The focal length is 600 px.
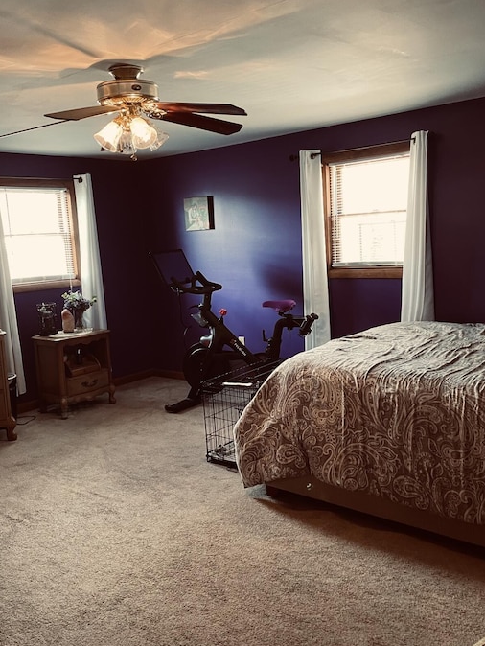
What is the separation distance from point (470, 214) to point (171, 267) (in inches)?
105

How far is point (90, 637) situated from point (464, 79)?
3.60 meters

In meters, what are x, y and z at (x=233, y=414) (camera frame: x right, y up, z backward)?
(-0.08, -0.78, -5.22)

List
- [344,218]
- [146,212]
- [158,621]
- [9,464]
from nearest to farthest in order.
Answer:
[158,621]
[9,464]
[344,218]
[146,212]

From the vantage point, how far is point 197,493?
3.66 m

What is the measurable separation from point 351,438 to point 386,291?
213 centimetres

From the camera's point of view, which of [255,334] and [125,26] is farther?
[255,334]

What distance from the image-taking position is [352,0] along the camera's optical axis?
89.8 inches

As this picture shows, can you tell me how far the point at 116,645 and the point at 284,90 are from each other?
3075 millimetres

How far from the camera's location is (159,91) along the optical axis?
11.6 ft

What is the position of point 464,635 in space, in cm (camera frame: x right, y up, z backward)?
(82, -116, -230)

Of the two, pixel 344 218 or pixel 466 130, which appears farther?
pixel 344 218

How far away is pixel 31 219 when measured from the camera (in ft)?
18.7

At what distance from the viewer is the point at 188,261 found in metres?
6.31

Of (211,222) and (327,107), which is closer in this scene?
(327,107)

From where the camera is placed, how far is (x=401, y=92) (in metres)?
3.96

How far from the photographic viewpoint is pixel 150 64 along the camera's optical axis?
291 centimetres

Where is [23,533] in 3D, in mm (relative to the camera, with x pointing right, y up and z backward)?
(-1174, -1125, -3249)

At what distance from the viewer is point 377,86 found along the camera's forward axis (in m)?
3.74

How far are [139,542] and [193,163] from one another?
13.3 feet

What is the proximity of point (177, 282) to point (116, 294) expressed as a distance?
1253mm

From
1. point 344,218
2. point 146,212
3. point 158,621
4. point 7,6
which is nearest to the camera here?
point 7,6

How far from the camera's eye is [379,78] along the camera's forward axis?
3.53 m
